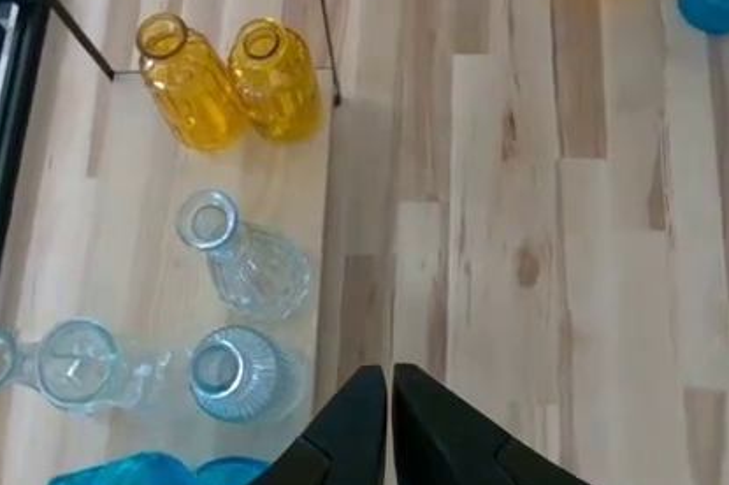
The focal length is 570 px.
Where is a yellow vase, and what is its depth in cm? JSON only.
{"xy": [187, 78], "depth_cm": 39.1}
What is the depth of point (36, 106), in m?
0.552
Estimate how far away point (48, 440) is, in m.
0.478
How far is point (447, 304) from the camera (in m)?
0.471
